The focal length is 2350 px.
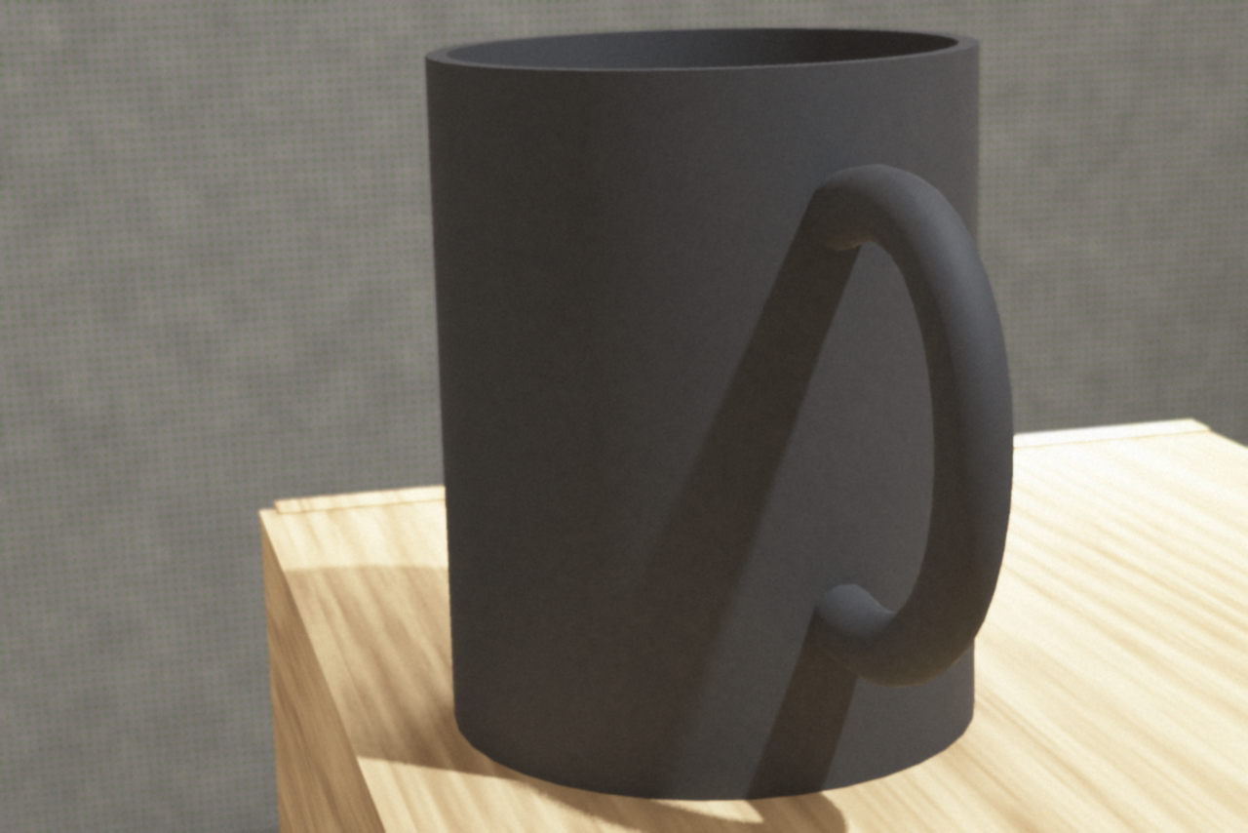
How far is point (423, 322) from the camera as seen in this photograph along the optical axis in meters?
2.866

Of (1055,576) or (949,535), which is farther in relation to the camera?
(1055,576)

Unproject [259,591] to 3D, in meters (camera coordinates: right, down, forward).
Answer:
(-0.447, 0.215, 2.888)

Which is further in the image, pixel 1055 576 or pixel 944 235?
pixel 1055 576

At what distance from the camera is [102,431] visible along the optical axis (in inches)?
110.15

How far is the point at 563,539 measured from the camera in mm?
324

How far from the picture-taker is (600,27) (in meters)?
2.843

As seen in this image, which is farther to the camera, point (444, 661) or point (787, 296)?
point (444, 661)

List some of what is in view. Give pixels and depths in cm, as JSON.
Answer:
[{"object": "mug", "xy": [716, 404], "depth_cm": 31.4}]

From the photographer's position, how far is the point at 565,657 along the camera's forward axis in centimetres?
32.8

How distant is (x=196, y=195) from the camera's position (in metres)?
2.766

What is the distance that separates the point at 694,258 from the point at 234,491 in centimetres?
259.1

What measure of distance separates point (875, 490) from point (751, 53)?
89mm

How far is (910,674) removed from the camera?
304 mm

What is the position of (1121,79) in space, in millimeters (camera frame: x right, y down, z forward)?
(640, -433, 3026)

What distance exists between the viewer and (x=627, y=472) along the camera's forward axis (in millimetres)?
318

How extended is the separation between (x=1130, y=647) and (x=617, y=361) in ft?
0.389
